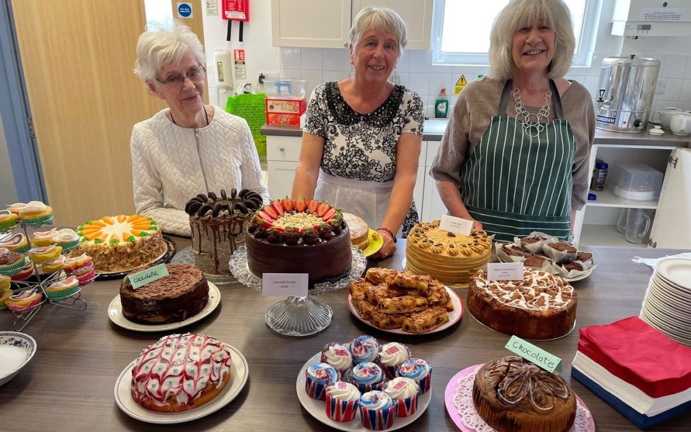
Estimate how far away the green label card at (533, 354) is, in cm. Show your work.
Edges: (507, 342), (562, 370)
Real size ~ 13.4 cm
Apparent size = sqrt((562 - 507)**2 + (370 - 342)**2) = 62 px
Focal length ~ 470 px
Distance from the camera = focal length * real size / apparent size = 470 * 13.4 / 62 = 101.6 cm
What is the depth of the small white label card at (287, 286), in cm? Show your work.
Edges: (261, 285), (308, 285)
Real size ~ 11.5 cm
Apparent size = 308 - 261 = 47 px
Distance from the camera = focal length * real size / apparent size = 470 * 11.5 / 47 = 115.0 cm
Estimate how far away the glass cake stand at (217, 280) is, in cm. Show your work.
Edges: (176, 253), (236, 282)
Real size ~ 23.0 cm
Apparent size = sqrt((236 - 176)**2 + (282 - 253)**2) = 67 px
Distance from the camera = focal length * real size / apparent size = 470 * 23.0 / 67 = 161.3 cm
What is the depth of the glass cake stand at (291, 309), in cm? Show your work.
Edges: (229, 267), (366, 268)
Real size ~ 38.1 cm
Apparent size = sqrt((366 - 229)**2 + (268 - 267)**2) = 137 px
Distance from the camera = focal length * real size / apparent size = 470 * 38.1 / 137 = 130.7 cm
